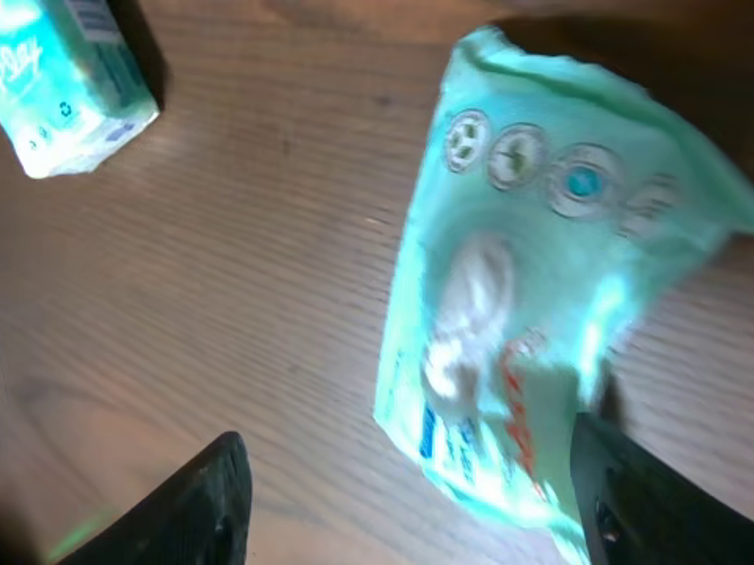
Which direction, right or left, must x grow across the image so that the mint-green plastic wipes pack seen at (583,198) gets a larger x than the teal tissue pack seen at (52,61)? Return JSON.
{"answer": "right"}
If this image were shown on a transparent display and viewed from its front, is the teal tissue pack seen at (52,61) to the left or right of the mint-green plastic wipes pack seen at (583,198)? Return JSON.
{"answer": "left"}
